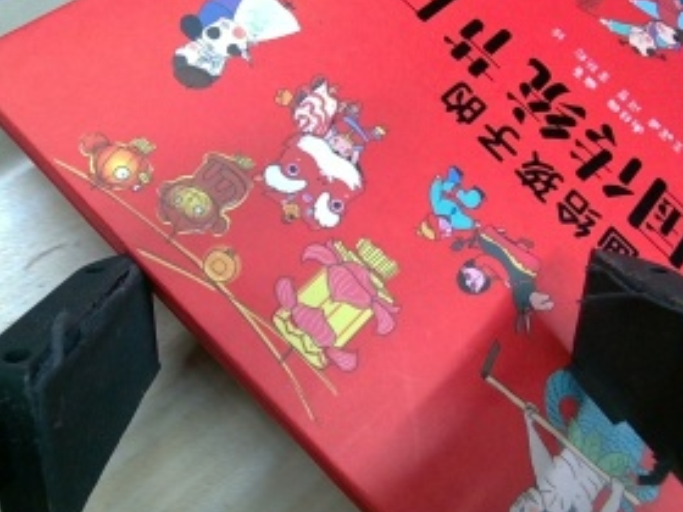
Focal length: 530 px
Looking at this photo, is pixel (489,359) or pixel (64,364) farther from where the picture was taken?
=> pixel (489,359)
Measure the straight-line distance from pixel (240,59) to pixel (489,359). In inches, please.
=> 2.8 in
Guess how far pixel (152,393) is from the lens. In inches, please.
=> 4.2 in
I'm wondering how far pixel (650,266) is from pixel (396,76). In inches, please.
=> 2.3 in
